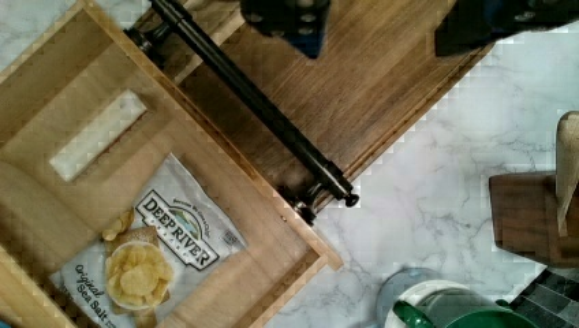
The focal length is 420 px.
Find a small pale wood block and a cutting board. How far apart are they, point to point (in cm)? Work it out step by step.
Small pale wood block: pixel (99, 134), depth ≈ 44.6 cm
Cutting board: pixel (369, 88), depth ≈ 49.1 cm
Offset across the image ≈ 29.9 cm
Depth offset = 49.1 - 44.6 = 4.5 cm
Total distance = √(offset across the image² + depth offset²) = √(29.9² + 4.5²) = 30.2 cm
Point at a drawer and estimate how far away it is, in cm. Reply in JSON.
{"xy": [47, 88], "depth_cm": 45.2}
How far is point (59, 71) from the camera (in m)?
0.45
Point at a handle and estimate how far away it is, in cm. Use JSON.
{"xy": [253, 103], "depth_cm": 42.1}
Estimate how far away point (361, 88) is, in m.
0.49
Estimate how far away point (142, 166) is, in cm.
47.7
